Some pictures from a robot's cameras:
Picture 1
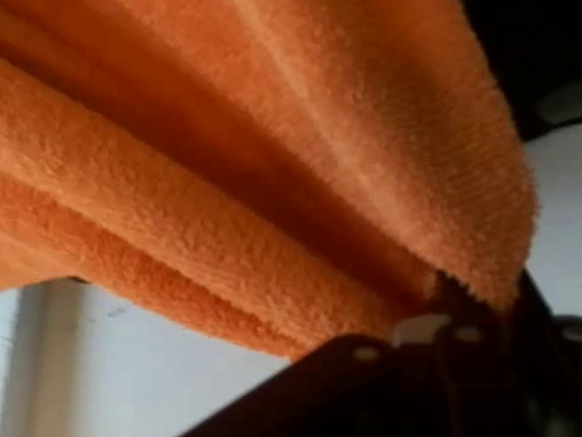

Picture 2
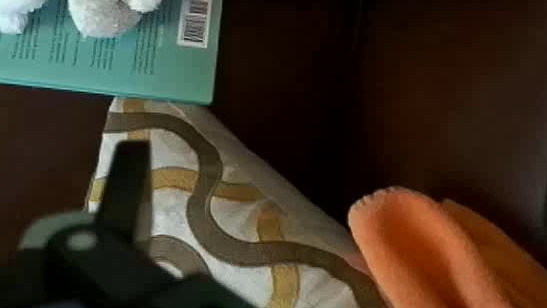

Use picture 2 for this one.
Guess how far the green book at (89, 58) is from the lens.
0.678 m
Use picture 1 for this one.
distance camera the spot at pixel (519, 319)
0.136 m
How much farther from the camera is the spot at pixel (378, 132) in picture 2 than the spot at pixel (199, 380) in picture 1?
0.106 m
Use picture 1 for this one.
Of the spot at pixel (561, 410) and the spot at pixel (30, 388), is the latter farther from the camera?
yes
